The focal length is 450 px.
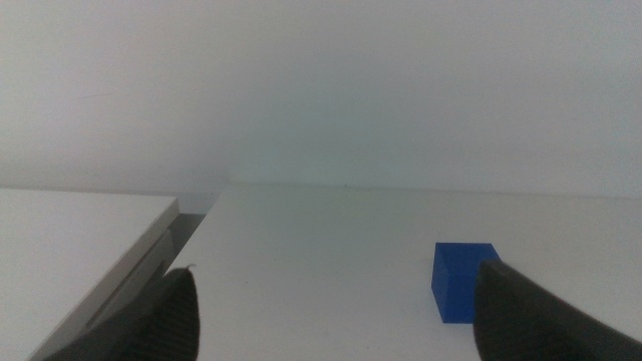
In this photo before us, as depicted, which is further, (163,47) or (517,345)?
(163,47)

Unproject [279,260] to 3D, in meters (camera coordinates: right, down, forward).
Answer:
(-0.044, 0.085, 0.483)

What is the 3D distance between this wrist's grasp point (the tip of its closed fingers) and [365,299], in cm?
31.7

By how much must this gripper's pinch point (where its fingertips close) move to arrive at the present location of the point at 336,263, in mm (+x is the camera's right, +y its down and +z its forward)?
(12, 56, 358)

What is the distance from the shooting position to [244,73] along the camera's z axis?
60.0 centimetres

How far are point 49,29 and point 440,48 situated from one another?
504 millimetres

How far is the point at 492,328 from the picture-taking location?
0.109 m

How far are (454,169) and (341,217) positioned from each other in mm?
179

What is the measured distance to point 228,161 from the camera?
65.4cm

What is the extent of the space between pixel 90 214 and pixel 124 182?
11.5 centimetres

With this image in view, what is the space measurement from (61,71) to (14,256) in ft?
0.866

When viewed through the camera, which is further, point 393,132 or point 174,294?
point 393,132

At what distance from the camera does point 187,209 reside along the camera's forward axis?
0.690 meters

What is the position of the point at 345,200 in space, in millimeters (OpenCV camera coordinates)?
(34, 26, 618)

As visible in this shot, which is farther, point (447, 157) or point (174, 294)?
point (447, 157)

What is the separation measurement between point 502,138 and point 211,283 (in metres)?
0.414

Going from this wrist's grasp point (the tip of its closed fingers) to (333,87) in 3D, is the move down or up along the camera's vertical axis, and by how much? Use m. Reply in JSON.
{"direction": "up", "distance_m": 0.153}

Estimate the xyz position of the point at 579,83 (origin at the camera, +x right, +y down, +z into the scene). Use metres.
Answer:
(0.322, -0.121, 0.570)

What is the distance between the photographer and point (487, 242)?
0.519 m

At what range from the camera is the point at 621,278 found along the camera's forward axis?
0.454 meters

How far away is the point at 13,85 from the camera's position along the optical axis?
62.9 cm

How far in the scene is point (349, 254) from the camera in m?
0.493

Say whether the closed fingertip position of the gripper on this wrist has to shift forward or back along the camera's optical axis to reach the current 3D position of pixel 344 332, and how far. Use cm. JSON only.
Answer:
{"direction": "forward", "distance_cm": 26.5}

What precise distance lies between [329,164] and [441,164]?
0.155 metres

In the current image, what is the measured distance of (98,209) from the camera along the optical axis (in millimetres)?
586
